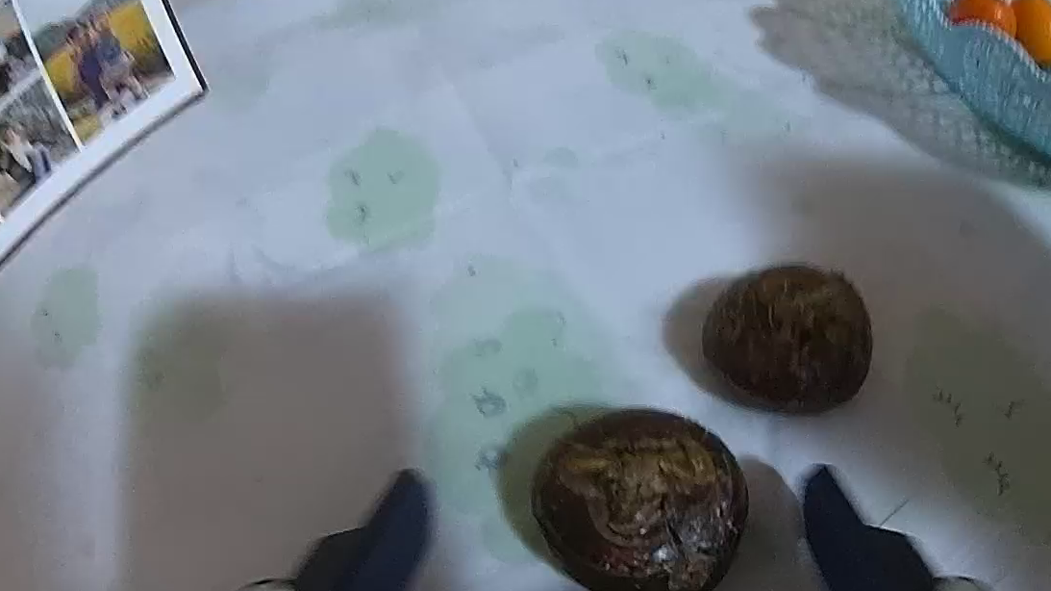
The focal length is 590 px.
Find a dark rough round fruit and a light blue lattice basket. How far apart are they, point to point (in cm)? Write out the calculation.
Dark rough round fruit: pixel (638, 501), depth ≈ 10.2 cm
Light blue lattice basket: pixel (1050, 111), depth ≈ 15.4 cm
Difference across the image ≈ 17.9 cm
Depth difference = 15.4 - 10.2 = 5.2 cm
Total distance = √(difference across the image² + depth difference²) = √(17.9² + 5.2²) = 18.6 cm
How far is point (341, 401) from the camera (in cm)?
14.1
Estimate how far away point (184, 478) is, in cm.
12.6
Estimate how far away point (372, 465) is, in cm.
13.1
